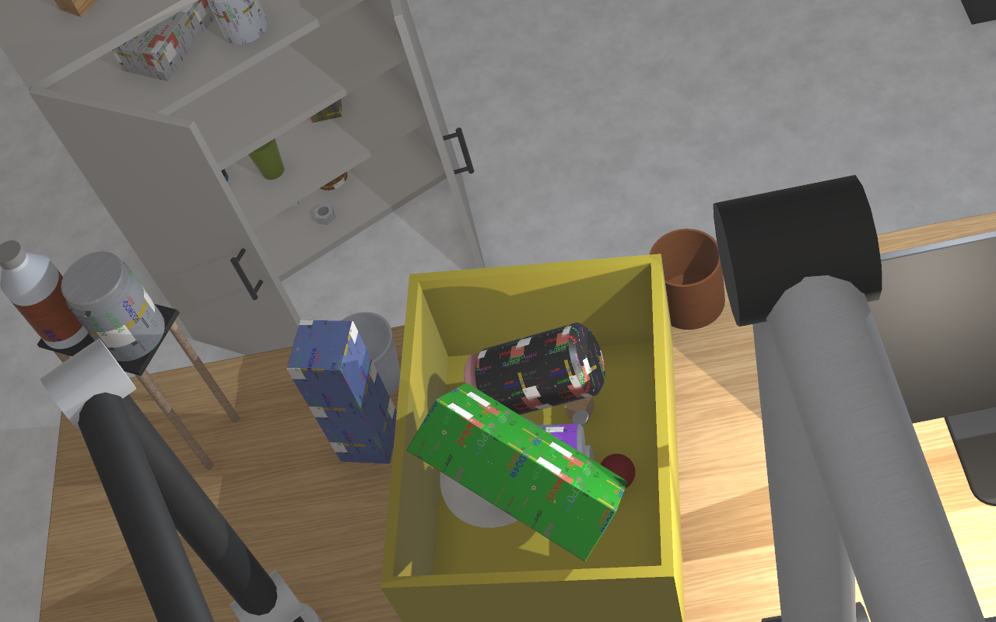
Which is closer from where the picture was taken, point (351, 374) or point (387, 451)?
point (351, 374)

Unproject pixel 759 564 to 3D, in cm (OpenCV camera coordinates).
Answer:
(29.2, 28.4, 150.2)

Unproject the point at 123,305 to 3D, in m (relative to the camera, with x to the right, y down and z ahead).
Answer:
(-0.402, -0.006, 1.444)

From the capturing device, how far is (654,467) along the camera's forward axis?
5.221 feet

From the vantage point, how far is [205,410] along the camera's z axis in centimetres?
176.2

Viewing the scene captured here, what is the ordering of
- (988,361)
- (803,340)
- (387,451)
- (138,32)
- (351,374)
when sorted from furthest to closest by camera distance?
(138,32) → (387,451) → (351,374) → (988,361) → (803,340)

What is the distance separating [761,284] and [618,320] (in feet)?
2.532

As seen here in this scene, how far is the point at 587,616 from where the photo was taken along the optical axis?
1425mm

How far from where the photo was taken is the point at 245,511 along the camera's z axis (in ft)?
5.456

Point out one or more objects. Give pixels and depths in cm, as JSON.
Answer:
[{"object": "mug", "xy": [689, 267], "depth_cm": 172.8}, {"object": "box", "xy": [519, 468], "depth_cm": 130.5}]

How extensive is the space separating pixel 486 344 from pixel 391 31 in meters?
1.081

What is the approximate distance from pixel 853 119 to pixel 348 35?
1.035 metres

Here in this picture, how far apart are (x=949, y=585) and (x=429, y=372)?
2.882 feet

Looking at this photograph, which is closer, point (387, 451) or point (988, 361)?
point (988, 361)

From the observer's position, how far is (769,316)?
0.904 meters

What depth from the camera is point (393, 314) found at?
105.50 inches

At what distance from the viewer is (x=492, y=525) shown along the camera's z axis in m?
1.529

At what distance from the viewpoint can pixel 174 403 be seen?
1.778 meters
